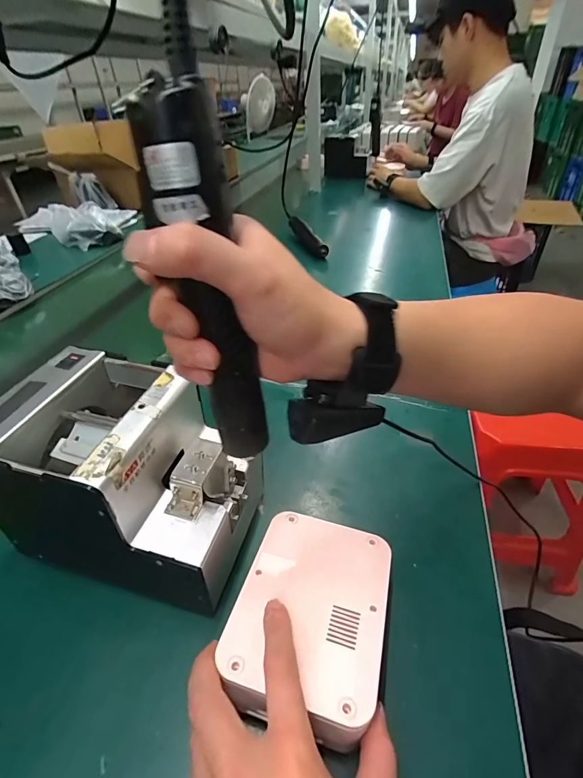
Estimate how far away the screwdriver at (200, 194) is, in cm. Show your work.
Edges: (167, 87), (235, 458)
Physical span parallel to the image plane ~ 20.3 cm
Span in pixels = sqrt((235 - 167)**2 + (458 - 87)**2) = 377 px
Focal length ~ 380 px
Depth = focal length * physical span / span in pixels = 380 * 20.3 / 377 = 20.5 cm
